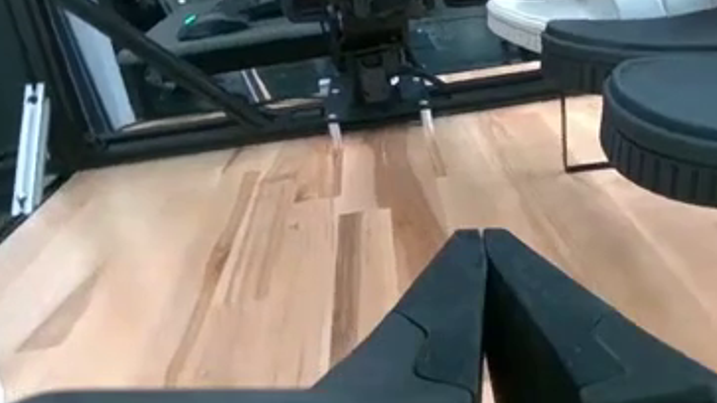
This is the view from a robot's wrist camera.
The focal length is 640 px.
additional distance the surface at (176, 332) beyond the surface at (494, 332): 35.9 centimeters
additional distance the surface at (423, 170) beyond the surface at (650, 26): 28.9 centimeters
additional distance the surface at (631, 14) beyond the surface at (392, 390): 29.1 centimeters
